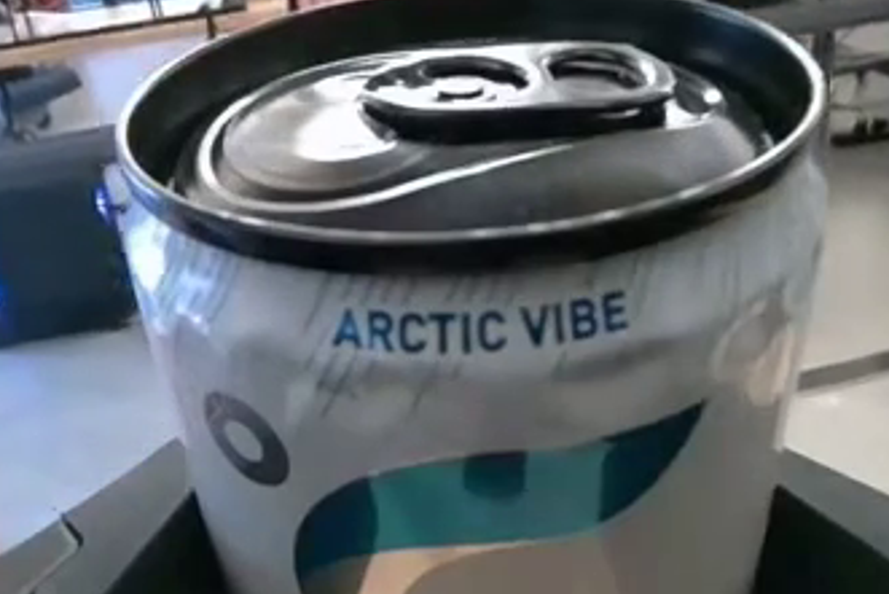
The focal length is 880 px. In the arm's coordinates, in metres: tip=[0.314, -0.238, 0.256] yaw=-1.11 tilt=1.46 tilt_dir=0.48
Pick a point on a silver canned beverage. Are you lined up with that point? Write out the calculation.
Silver canned beverage: pixel (468, 364)
Spot straight below the gripper: (507, 456)
Gap right in the image ~ -0.002 m
Gap up in the image ~ -0.037 m (measured in the arm's xy plane; from this camera angle, the point appears above the landing spot)
Image right, in the arm's axes = (cos(yaw), sin(yaw)) = (cos(-1.11), sin(-1.11)) = (0.445, -0.896)
Image up, in the arm's axes = (-sin(yaw), cos(yaw)) = (0.896, 0.445)
Move = gap right * image right + gap up * image up = -0.002 * (0.445, -0.896) + (-0.037) * (0.896, 0.445) = (-0.034, -0.015) m
New position = tip + move = (0.314, -0.238) + (-0.034, -0.015) = (0.280, -0.253) m
Distance to move = sqrt((-0.034)**2 + (-0.015)**2) = 0.037 m
Lined up (within 0.02 m)? 0.037 >= 0.02, so no
